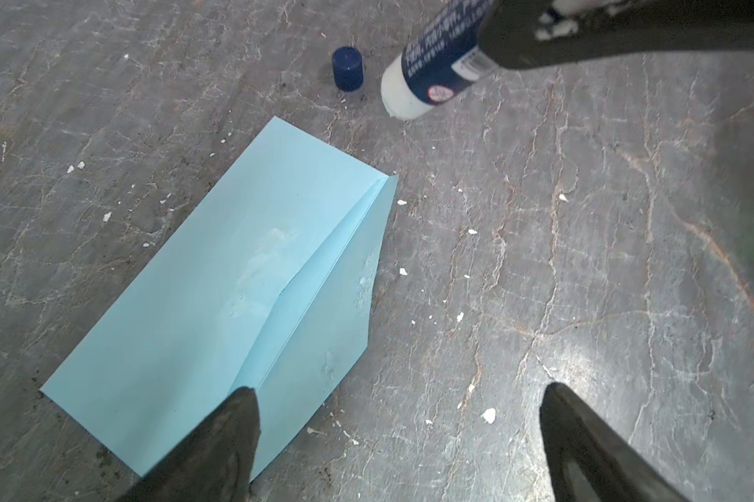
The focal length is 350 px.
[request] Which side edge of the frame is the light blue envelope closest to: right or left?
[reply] left
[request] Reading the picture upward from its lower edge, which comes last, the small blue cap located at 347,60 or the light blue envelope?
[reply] the small blue cap
